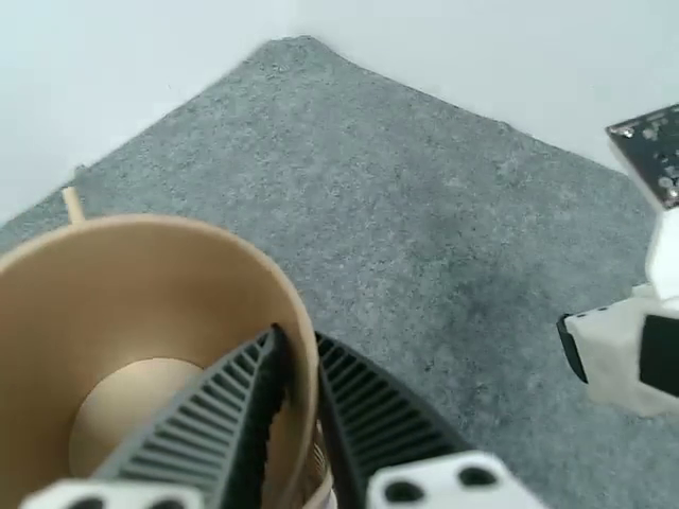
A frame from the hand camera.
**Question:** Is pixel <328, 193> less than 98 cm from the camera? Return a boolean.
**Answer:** True

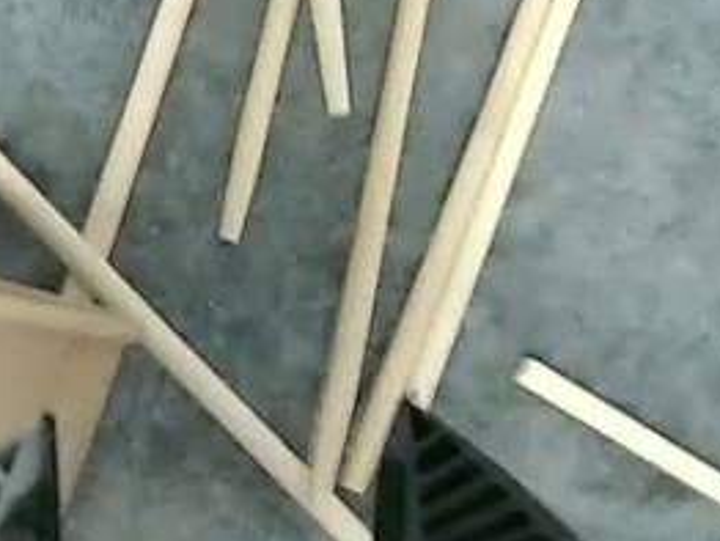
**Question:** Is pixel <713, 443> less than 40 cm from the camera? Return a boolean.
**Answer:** True

